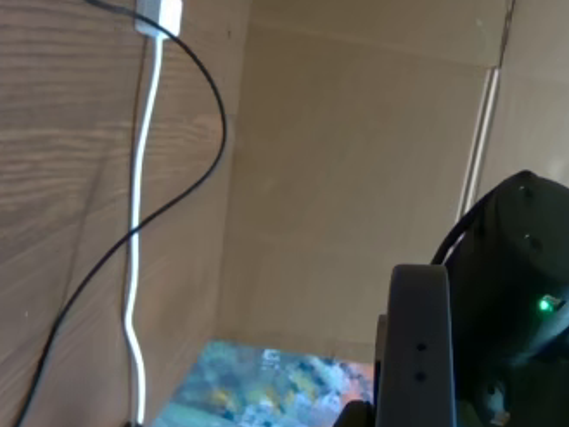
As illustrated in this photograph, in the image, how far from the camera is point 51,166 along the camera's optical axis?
1.526ft

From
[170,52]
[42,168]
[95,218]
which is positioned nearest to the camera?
[42,168]

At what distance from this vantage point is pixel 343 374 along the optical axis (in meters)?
1.101

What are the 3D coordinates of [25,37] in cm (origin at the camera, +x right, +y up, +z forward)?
(-16.7, 11.5, 40.9)

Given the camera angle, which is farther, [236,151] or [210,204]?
[236,151]

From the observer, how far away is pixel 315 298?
107.2cm

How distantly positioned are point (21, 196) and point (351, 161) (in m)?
0.657

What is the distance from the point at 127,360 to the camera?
2.243 ft

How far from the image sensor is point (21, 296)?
0.453 metres

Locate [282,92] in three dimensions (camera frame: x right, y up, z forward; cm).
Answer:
(0.1, 21.0, 100.4)

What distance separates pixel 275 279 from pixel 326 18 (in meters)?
0.475

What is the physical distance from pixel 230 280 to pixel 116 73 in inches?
23.40

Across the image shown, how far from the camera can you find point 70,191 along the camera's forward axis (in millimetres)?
500

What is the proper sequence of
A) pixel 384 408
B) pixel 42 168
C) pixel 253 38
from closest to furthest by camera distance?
pixel 384 408 < pixel 42 168 < pixel 253 38

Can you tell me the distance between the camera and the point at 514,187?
8.48 inches

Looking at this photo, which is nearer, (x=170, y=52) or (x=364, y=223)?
(x=170, y=52)

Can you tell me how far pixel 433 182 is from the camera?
3.288 ft

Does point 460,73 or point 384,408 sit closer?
point 384,408

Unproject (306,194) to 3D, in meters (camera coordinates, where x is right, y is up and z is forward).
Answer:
(0.044, 0.034, 1.033)

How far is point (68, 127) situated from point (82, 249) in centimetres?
11.4

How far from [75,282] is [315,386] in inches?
27.28

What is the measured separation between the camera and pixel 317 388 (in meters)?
1.115
